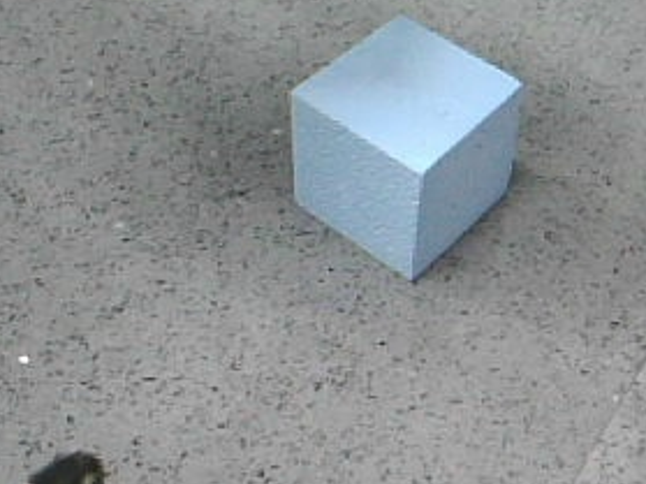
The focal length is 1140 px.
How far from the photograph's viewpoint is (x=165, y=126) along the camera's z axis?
47.0cm

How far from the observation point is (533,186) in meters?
0.447

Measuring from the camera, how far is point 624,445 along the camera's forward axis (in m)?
0.372

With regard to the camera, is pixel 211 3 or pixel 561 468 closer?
pixel 561 468

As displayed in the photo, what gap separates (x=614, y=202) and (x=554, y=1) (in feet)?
0.416

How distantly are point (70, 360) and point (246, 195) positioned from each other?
0.303 ft

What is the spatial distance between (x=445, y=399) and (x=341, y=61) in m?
0.125

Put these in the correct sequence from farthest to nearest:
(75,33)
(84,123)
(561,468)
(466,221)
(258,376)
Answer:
(75,33), (84,123), (466,221), (258,376), (561,468)

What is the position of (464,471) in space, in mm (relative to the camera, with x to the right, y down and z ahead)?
(46, 74, 368)

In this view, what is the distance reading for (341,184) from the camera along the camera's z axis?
40.9 cm

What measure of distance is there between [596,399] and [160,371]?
14.8 centimetres

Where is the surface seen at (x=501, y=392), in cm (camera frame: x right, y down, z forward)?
(6.1, 5.2, 38.7)

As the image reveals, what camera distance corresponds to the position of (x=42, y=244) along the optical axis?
431mm

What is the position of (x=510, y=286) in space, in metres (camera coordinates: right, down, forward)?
(0.069, 0.016, 0.415)

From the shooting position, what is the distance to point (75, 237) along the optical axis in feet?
1.423

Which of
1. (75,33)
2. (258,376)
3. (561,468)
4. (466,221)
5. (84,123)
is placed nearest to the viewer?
(561,468)

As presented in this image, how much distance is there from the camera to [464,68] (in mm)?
404

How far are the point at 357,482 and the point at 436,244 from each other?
9.4 cm

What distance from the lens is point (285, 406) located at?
385 millimetres

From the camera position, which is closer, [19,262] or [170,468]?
[170,468]

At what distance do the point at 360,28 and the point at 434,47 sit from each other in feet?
0.342

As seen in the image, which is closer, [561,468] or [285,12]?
[561,468]

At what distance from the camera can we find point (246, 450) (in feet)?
1.230
